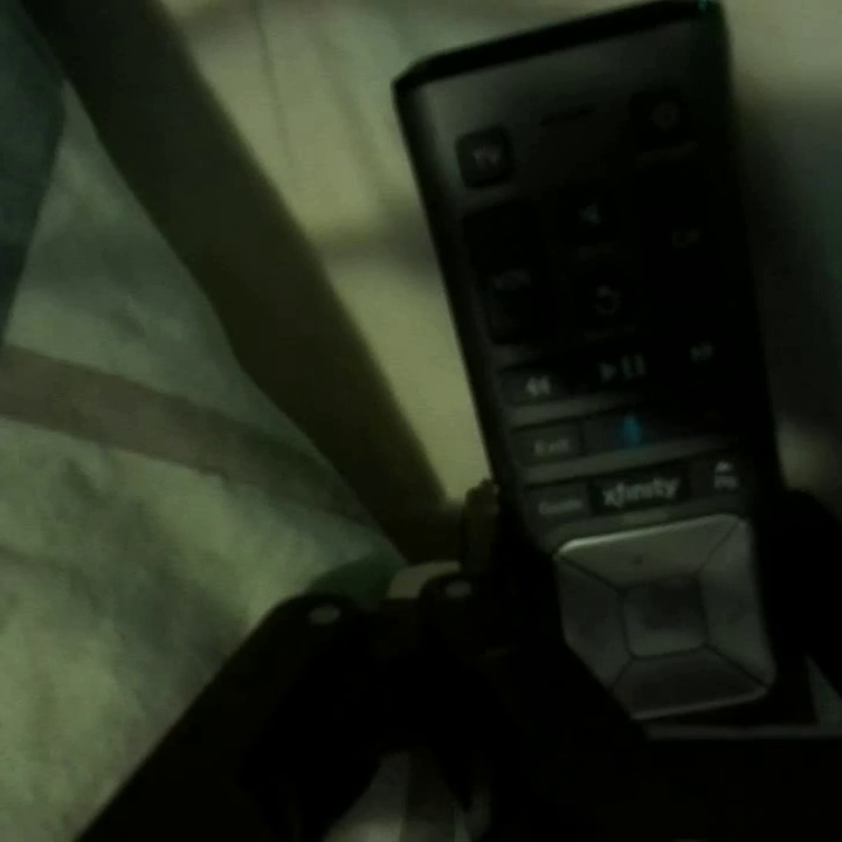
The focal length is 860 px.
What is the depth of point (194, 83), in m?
0.16
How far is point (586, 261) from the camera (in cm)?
12.8
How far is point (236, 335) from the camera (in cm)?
16.8
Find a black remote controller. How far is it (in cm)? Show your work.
Position in the image: (568, 118)
Edges: (477, 406), (758, 338)
Apparent span = √((758 − 477)² + (406 − 338)²) = 289 px
Real span ≈ 4.4 cm
Depth = focal length × real span / apparent span = 860 × 4.4 / 289 = 13.1 cm
